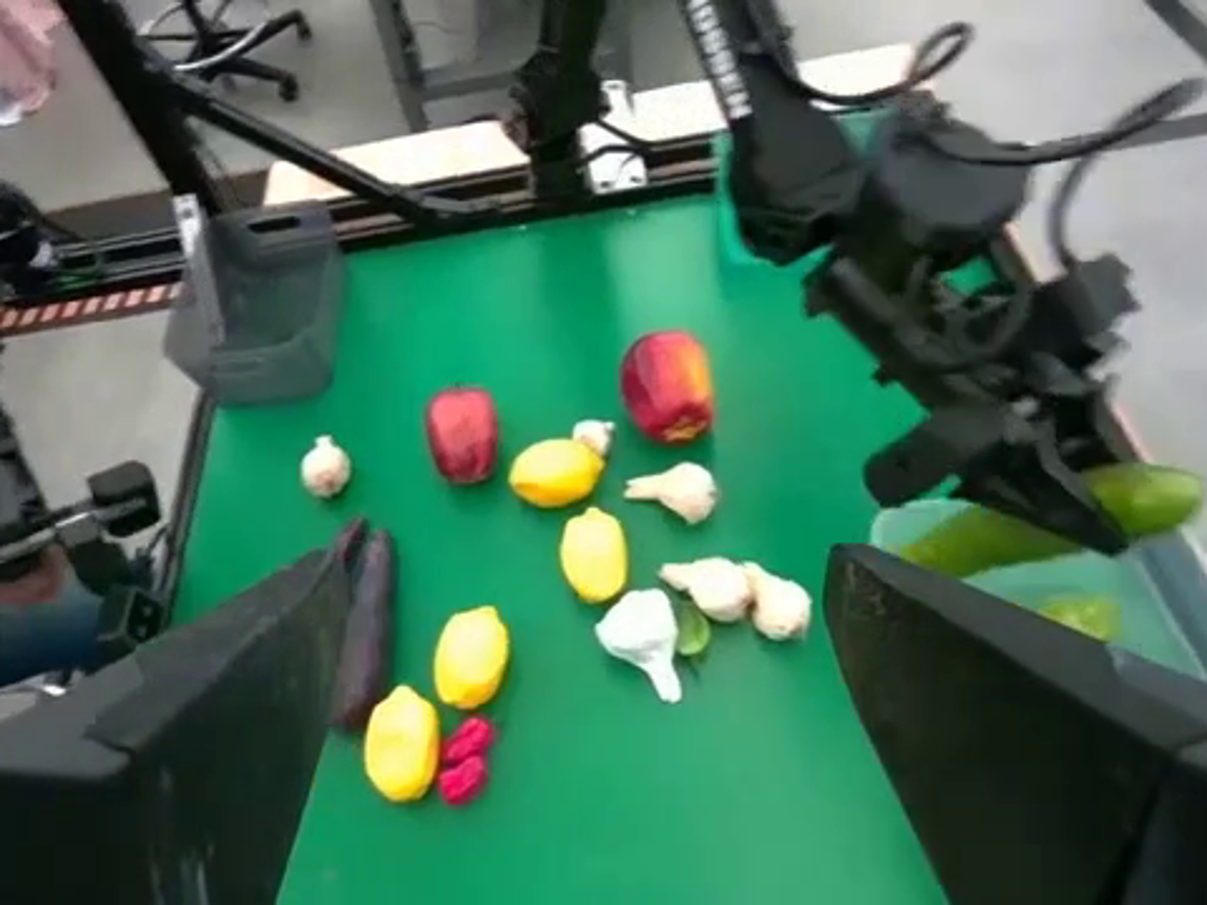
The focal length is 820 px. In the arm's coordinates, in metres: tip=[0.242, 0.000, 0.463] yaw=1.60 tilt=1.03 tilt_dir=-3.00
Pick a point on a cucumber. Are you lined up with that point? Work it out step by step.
Cucumber: pixel (1137, 493)
Going straight down, the gripper lands: below the picture
Offset right in the picture ≈ 0.261 m
Offset up in the picture ≈ 0.180 m
Picture right, in the arm's axes = (cos(yaw), sin(yaw)) = (cos(1.60), sin(1.60)) = (-0.029, 1.000)
Picture up, in the arm's axes = (-sin(yaw), cos(yaw)) = (-1.000, -0.029)
Move = offset right × picture right + offset up × picture up = 0.261 × (-0.029, 1.000) + 0.180 × (-1.000, -0.029) = (-0.188, 0.256) m
New position = tip + move = (0.242, 0.000) + (-0.188, 0.256) = (0.054, 0.256) m
Distance to move = √((-0.188)² + 0.256²) = 0.318 m
Lined up (within 0.02 m)? 0.318 ≥ 0.02, so no
